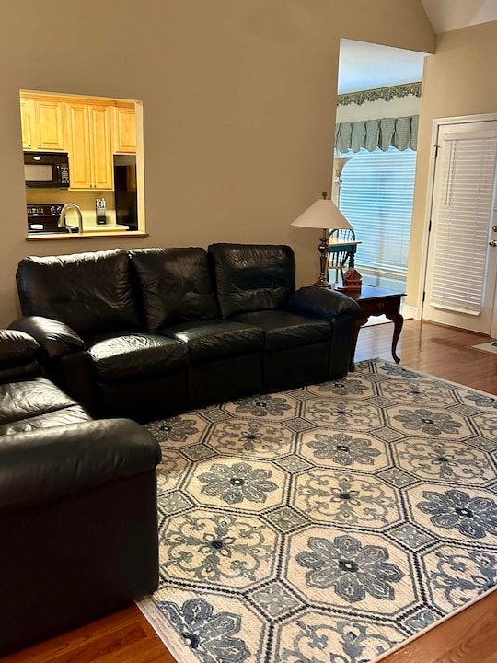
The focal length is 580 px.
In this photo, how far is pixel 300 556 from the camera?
229 centimetres

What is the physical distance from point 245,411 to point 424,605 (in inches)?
70.4

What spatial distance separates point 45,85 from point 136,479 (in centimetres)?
288

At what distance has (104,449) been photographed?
1832 mm

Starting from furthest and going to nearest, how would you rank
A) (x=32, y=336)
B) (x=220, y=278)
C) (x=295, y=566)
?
(x=220, y=278), (x=32, y=336), (x=295, y=566)

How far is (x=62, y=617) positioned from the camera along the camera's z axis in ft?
6.06

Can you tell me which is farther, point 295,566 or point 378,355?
point 378,355

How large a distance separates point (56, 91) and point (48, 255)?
42.5 inches

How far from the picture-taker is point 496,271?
18.0ft

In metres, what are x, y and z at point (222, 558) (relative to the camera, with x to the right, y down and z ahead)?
(-0.10, 0.87, 2.26)

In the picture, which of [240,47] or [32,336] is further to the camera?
[240,47]

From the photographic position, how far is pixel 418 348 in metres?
5.22

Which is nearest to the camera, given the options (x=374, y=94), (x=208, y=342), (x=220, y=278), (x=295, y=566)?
(x=295, y=566)

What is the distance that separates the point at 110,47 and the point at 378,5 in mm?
2664

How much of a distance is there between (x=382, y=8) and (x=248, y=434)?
4.14m

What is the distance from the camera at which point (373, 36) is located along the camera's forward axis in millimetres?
5186

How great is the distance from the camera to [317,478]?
9.44 ft

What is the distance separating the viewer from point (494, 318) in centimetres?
557

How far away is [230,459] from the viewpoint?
3.04 metres

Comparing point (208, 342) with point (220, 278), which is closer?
point (208, 342)

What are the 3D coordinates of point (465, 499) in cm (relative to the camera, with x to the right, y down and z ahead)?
(99, 77, 273)

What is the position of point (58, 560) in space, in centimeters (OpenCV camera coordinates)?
(-58, 70, 180)

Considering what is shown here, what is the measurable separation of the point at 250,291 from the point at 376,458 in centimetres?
175
